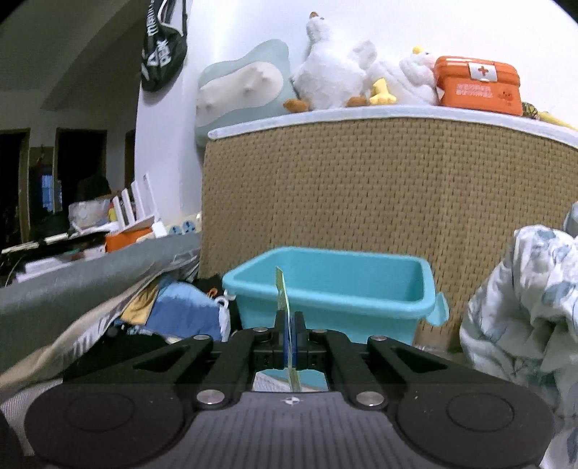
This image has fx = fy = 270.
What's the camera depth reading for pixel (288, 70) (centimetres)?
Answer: 60.2 centimetres
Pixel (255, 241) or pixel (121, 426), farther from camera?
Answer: pixel (255, 241)
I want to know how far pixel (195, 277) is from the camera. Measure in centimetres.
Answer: 62.9 centimetres
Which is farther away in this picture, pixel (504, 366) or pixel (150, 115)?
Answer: pixel (150, 115)
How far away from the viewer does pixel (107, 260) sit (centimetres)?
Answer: 42.8 centimetres
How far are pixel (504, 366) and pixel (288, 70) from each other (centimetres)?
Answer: 79.0 centimetres
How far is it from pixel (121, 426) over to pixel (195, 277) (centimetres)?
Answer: 62.3 centimetres
